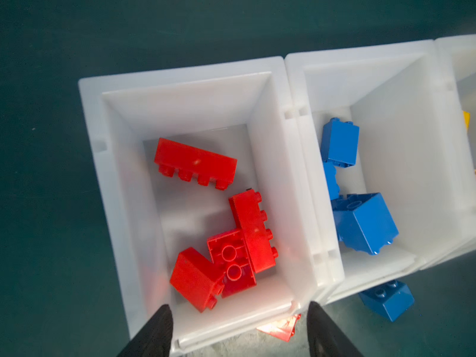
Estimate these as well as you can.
### If a box is put right beside the blue brick near (388, 299) on its right-hand side in the picture, is it horizontally closer to the red lego near (213, 167) than the blue brick near (388, 299) is?
[A] no
[B] yes
[A]

### Pick the item nearer the photo's left edge: the red lego near (213, 167) or the blue brick near (388, 299)?
[A] the red lego
[B] the blue brick
[A]

### If the image is revealed gradually from the bottom up, which of the red lego near (213, 167) or the blue brick near (388, 299) appears last?
[A] the red lego
[B] the blue brick
[A]

